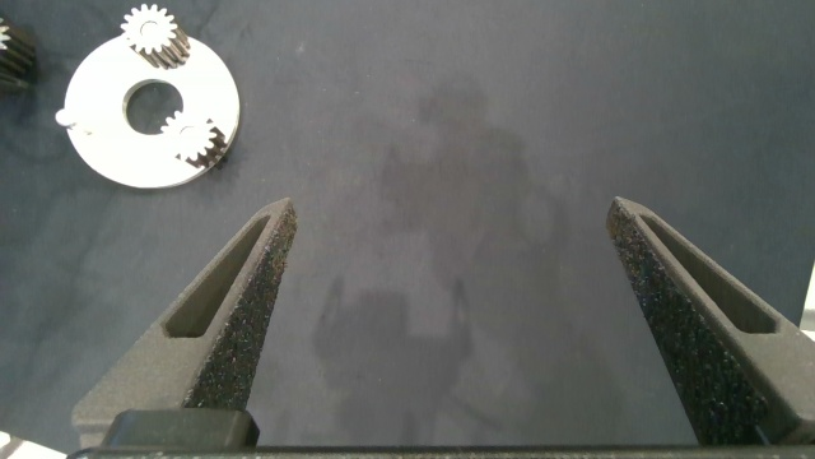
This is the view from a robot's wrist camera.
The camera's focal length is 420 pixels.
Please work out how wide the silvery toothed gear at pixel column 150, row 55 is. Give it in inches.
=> 5.6 inches
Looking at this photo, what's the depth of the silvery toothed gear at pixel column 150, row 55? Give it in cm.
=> 32.4 centimeters
